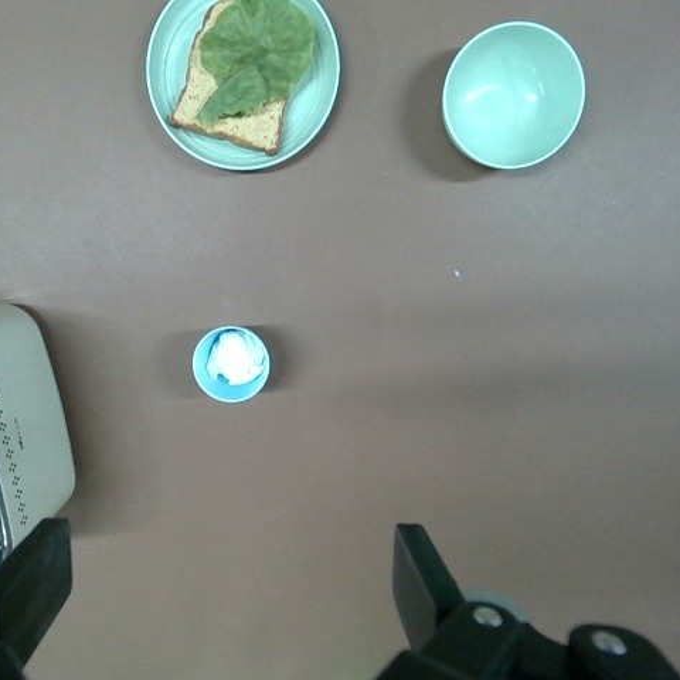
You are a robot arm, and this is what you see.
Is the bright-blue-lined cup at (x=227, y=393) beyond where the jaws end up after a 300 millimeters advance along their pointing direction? yes
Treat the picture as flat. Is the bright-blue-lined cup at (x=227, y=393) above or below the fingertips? above
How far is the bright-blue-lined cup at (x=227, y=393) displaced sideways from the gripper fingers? 0.032 meters left
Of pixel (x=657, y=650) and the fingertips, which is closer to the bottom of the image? pixel (x=657, y=650)
